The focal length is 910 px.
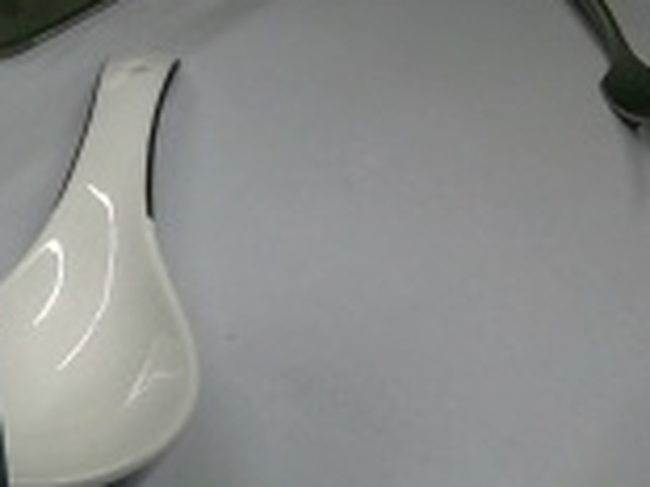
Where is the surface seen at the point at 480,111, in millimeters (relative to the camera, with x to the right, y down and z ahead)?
(39, -33, 230)

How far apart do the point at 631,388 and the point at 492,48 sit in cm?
11.5

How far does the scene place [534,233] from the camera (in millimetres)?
199

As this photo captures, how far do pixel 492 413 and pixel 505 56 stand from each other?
11.9 centimetres

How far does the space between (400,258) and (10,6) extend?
0.113m

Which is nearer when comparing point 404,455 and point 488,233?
point 404,455

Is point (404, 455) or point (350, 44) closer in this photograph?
point (404, 455)

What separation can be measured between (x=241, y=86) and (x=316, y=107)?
20 millimetres

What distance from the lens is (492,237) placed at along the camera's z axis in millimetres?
197

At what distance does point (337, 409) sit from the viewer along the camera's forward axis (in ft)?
0.531

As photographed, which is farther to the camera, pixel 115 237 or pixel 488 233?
pixel 488 233

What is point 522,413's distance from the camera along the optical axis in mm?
164

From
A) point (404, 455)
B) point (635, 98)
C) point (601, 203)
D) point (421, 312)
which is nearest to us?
point (404, 455)

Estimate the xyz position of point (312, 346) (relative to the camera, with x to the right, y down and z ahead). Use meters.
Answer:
(-0.002, 0.020, 0.172)

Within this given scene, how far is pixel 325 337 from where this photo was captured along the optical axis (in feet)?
0.569

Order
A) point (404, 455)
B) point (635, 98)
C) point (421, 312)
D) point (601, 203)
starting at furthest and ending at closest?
point (635, 98), point (601, 203), point (421, 312), point (404, 455)

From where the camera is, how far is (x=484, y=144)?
220 millimetres

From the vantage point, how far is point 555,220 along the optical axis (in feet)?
0.665

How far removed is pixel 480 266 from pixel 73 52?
117 millimetres

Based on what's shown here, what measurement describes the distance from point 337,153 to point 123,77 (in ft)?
0.166

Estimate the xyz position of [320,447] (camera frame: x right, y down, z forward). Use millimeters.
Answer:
(-1, 35, 156)

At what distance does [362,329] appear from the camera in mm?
176

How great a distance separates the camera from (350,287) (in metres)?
0.183
